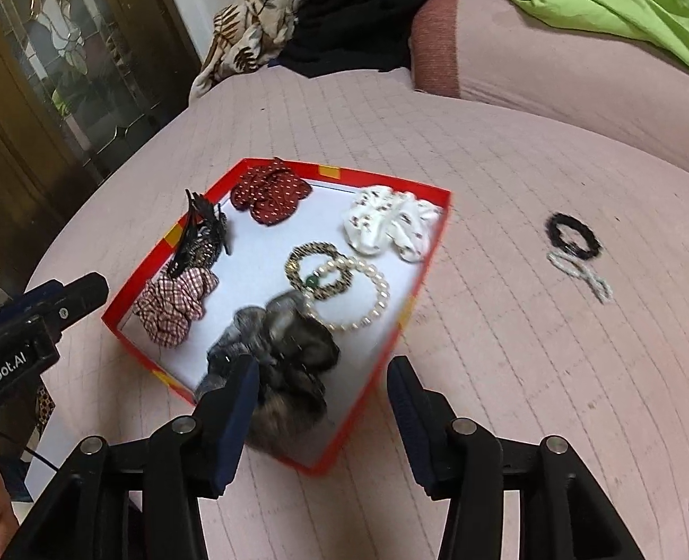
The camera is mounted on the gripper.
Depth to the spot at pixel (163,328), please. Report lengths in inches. 9.7in
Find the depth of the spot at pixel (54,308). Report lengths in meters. 0.103m
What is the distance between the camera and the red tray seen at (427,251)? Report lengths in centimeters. 25.9cm
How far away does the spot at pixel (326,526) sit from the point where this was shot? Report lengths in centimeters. 16.6cm
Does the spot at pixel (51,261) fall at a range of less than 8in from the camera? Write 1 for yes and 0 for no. 0
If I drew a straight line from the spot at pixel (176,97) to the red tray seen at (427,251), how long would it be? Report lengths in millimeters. 1139mm
